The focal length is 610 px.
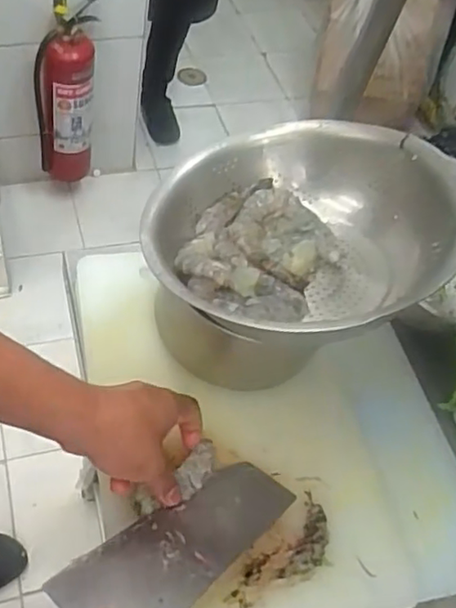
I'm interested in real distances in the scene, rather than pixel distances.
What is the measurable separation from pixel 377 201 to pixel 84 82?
1.124 meters

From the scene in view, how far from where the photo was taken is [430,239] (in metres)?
0.509

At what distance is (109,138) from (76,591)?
146.6cm

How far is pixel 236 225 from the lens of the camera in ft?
1.830

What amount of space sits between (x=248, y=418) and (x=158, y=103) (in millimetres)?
1664

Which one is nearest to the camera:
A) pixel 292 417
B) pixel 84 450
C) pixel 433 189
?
pixel 84 450

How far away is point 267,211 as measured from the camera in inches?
23.36

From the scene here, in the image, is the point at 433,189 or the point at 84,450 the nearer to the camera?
the point at 84,450

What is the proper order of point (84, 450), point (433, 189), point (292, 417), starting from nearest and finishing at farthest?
point (84, 450) < point (433, 189) < point (292, 417)

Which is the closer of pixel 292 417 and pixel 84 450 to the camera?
pixel 84 450

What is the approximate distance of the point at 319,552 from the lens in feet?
1.741

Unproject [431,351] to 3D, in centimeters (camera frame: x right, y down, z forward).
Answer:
(22.1, 5.3, 72.2)

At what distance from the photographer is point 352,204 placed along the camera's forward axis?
580 mm

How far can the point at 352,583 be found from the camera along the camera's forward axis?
53.1cm

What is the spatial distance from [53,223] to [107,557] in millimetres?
1539

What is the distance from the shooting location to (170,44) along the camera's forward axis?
180.8cm

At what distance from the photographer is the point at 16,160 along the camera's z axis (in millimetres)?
1762

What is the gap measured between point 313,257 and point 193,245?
0.109 meters

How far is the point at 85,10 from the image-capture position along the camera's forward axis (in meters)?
1.431

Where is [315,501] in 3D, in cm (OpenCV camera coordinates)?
(7.4, 17.7, 56.7)

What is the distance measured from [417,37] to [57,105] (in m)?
1.168

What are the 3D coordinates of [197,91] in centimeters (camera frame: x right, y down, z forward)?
(-12.6, -78.0, 220.8)
